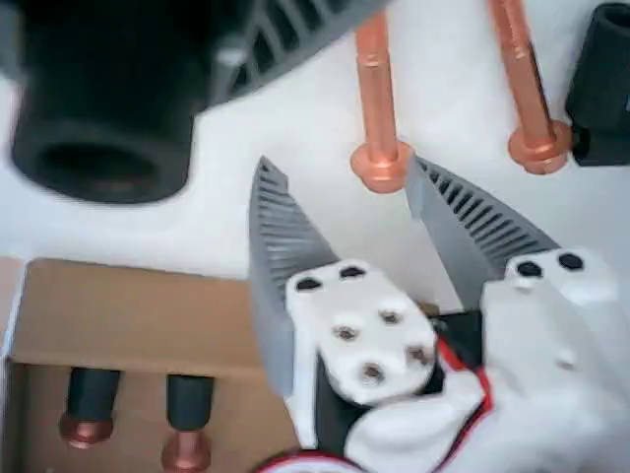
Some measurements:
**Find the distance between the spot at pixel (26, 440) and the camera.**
The depth is 27.6 centimetres.

